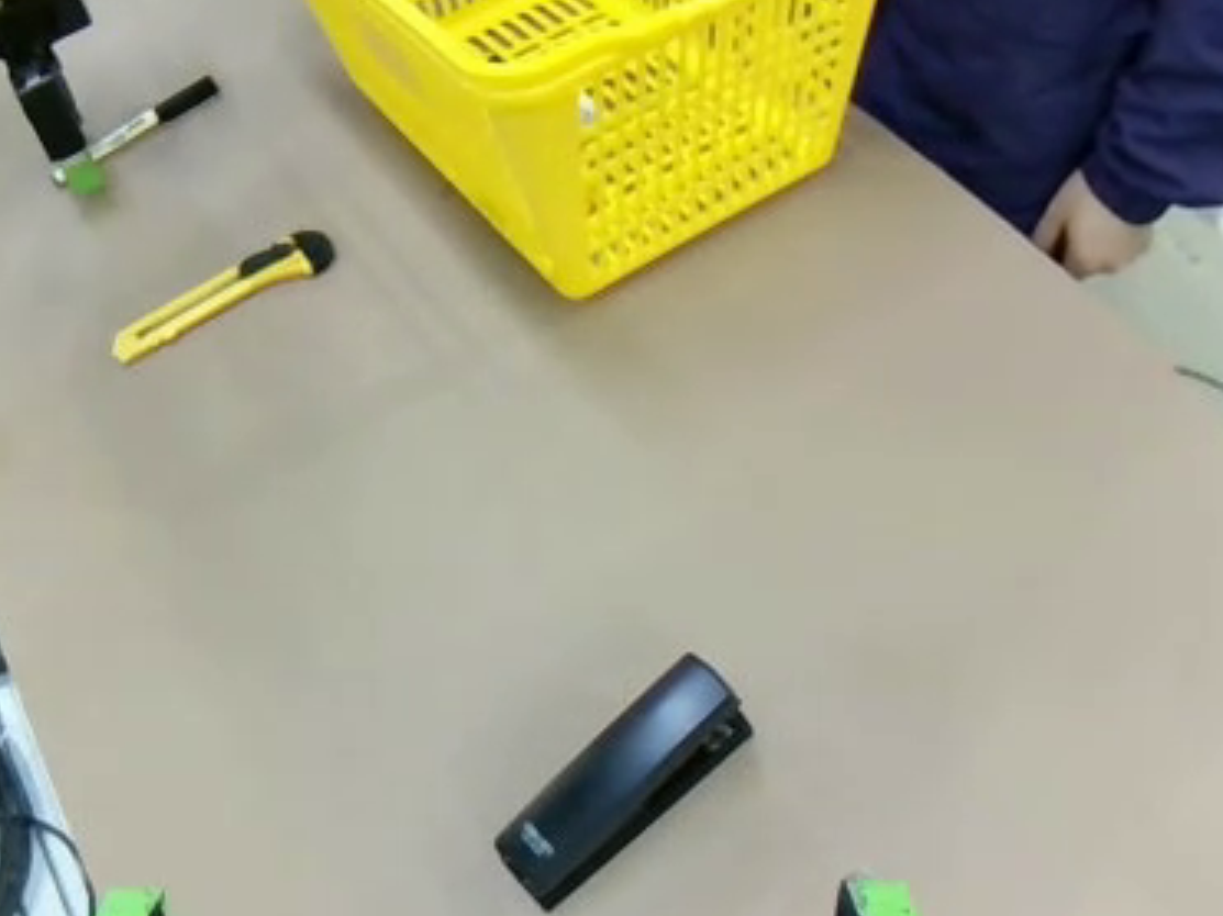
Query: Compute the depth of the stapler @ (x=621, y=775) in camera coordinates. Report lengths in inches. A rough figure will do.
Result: That's 18 in.
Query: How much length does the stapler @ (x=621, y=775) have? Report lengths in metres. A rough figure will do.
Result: Around 0.11 m, longest side.
